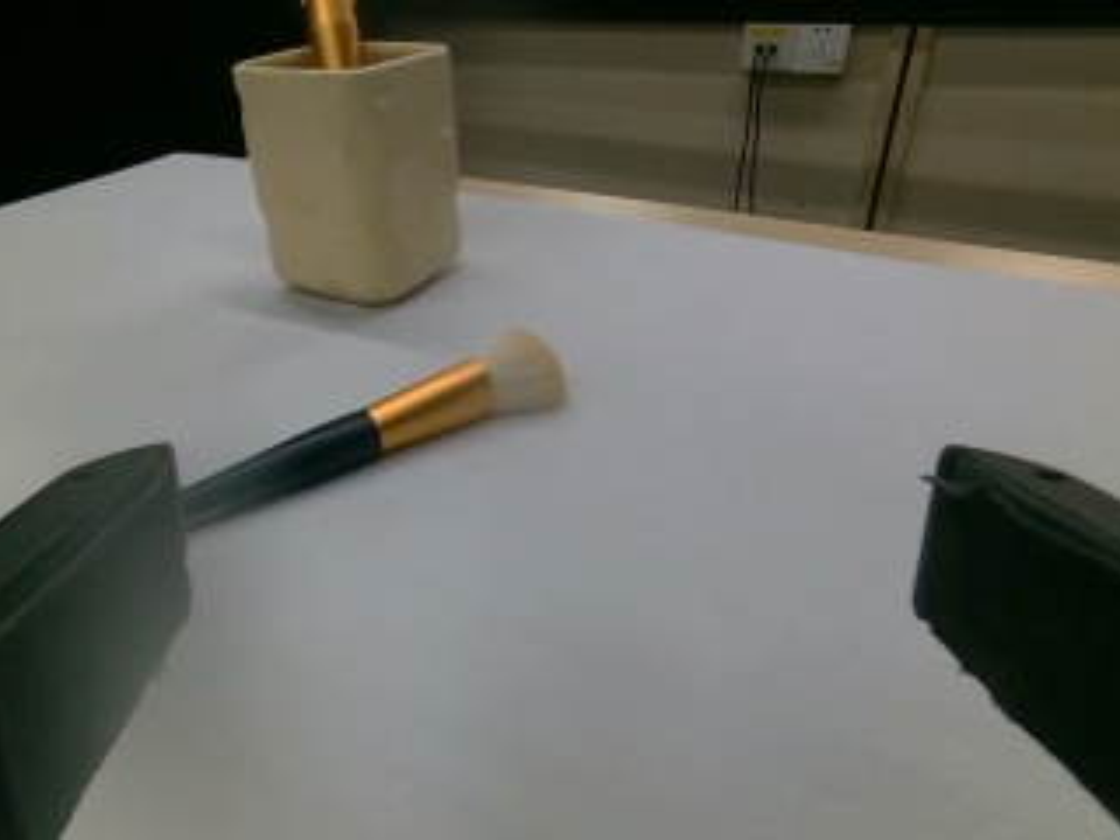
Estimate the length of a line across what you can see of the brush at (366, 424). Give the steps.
Physical size ≈ 12.8 cm
Opposite edges: (201, 480), (556, 361)
Size in the image = √((556 - 201)² + (480 - 361)²) = 374 px
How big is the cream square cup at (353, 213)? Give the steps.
Physical size ≈ 10.3 cm
Opposite edges: (341, 70), (362, 304)
Size in the image = √((362 - 341)² + (304 - 70)²) = 235 px
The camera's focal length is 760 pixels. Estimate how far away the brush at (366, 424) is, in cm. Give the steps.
Distance from the camera = focal length · physical size / size in the image = 760 · 12.8 / 374 = 26.0 cm
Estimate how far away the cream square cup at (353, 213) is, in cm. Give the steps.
Distance from the camera = focal length · physical size / size in the image = 760 · 10.3 / 235 = 33.3 cm
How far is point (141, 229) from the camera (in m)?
0.497
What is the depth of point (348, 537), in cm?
23.3
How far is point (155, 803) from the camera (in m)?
0.165
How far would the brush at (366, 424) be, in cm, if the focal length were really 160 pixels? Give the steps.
Distance from the camera = focal length · physical size / size in the image = 160 · 12.8 / 374 = 5.5 cm
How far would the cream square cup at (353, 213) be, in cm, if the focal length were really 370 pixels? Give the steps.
Distance from the camera = focal length · physical size / size in the image = 370 · 10.3 / 235 = 16.2 cm
